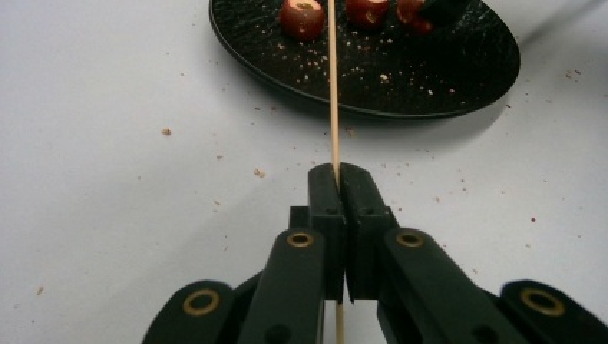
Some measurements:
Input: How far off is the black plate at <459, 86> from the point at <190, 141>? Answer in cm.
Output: 15.7
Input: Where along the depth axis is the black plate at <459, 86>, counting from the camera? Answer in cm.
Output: 18.4
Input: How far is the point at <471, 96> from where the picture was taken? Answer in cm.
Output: 17.4
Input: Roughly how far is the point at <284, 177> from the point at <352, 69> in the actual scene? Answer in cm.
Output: 8.7
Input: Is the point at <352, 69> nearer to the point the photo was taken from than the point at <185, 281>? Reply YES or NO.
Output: NO
